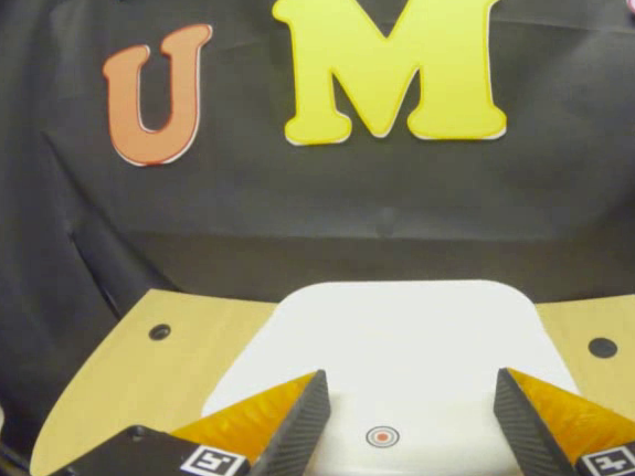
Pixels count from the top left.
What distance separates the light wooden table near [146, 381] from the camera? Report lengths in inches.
21.2 inches

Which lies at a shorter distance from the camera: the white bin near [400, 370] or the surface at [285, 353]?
the white bin near [400, 370]

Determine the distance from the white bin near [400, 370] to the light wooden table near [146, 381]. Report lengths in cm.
55.4 centimetres

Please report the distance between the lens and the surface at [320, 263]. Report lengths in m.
0.639 metres

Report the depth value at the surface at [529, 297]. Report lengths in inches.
21.9 inches

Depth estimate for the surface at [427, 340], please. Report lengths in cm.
20.9 centimetres

